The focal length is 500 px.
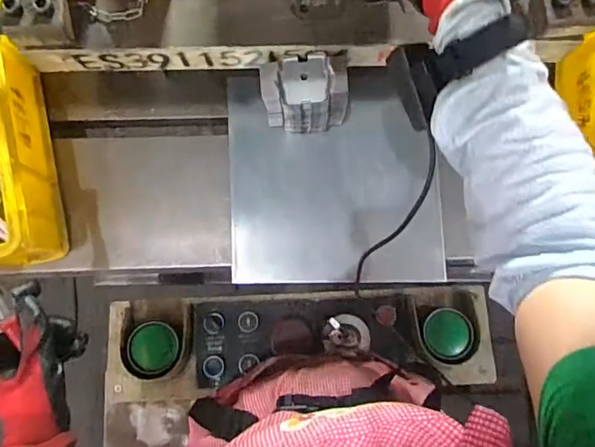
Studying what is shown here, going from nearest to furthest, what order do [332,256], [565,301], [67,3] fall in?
1. [565,301]
2. [67,3]
3. [332,256]

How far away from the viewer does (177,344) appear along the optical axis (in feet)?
2.301

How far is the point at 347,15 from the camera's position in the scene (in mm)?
531

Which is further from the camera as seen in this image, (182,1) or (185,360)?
(185,360)

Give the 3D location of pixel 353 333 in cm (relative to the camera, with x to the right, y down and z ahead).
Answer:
(8.1, 16.0, 72.3)

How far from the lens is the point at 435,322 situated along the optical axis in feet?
2.576

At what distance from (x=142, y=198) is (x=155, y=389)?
0.287m

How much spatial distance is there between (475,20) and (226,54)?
11.04 inches

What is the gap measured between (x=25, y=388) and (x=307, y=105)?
0.375m

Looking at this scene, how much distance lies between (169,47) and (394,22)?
23.6 cm

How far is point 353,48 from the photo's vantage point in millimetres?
527

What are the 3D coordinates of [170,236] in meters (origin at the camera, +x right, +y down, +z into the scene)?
(-0.157, 0.016, 0.618)

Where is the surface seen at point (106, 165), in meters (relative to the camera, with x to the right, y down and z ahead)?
(-0.237, -0.072, 0.619)

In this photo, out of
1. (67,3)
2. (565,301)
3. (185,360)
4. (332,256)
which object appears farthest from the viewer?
(185,360)

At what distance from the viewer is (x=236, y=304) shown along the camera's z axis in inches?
29.25

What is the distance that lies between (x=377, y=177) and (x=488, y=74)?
0.294 metres

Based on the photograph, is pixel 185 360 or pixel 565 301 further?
pixel 185 360

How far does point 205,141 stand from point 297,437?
16.01 inches

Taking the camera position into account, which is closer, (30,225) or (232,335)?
(30,225)

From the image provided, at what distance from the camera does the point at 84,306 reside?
164.1 cm

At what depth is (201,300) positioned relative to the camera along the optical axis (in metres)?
0.746

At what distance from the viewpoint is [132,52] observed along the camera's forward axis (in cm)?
53.1

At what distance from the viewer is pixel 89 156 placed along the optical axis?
623 mm
